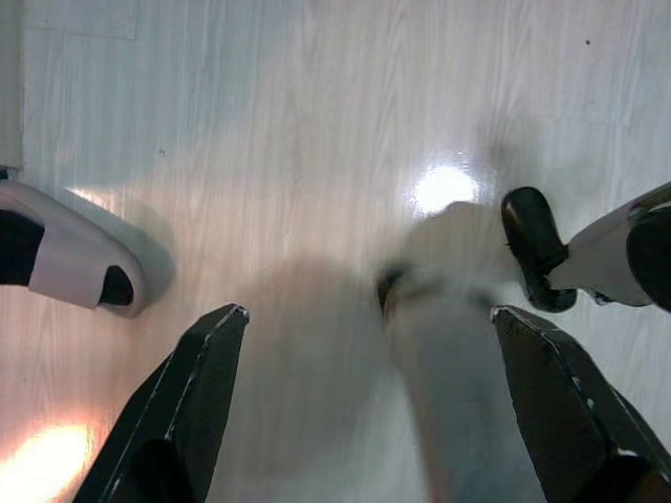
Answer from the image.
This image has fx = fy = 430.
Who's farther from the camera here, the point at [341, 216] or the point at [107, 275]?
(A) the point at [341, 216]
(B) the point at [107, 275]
A
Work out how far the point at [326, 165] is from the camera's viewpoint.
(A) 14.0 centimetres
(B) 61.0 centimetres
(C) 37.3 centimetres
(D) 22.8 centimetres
B
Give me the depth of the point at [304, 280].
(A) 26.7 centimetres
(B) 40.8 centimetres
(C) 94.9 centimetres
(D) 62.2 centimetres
D
